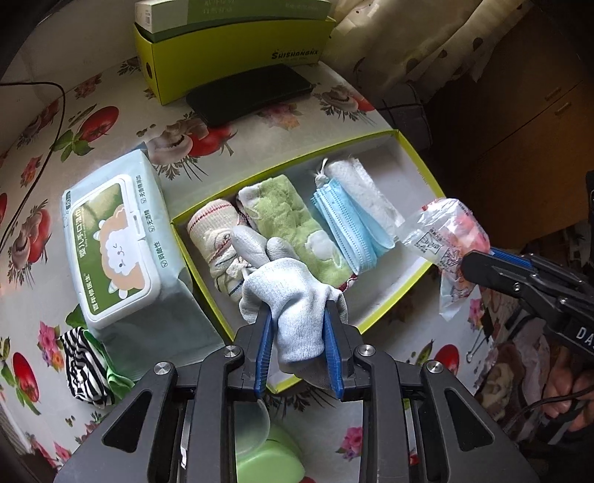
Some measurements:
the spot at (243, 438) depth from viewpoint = 0.110 metres
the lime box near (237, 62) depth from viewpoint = 0.222 metres
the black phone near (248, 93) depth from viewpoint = 0.235 metres
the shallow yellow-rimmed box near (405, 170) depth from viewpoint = 0.270 metres
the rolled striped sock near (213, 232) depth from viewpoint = 0.153 metres
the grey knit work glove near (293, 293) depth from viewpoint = 0.106 metres
